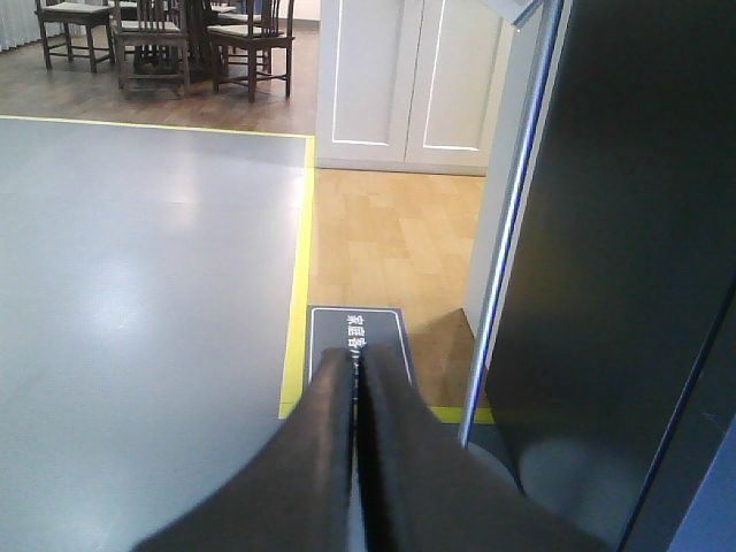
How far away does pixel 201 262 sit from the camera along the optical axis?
192.3 centimetres

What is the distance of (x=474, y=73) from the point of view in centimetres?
302.7

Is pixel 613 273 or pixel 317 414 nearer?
pixel 317 414

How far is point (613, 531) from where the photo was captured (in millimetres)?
831

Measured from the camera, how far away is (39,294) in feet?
5.559

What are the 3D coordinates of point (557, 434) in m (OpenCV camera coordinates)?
(0.379, 0.327, 1.043)

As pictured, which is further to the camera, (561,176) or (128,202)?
(128,202)

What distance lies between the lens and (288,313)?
1.694 m

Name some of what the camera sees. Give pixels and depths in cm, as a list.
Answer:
- dark panel (621,265): 84.9 cm

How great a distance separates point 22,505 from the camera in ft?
3.556

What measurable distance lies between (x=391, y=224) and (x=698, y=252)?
1.809m

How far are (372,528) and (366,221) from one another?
2.401m

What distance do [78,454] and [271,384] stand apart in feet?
1.467

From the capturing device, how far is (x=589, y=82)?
982 mm

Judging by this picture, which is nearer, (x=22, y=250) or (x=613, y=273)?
(x=613, y=273)

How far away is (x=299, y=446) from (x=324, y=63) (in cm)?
301.0

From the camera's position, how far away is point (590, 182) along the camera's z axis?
3.149ft

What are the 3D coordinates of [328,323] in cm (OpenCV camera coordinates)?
(-7.0, 20.0, 166.8)
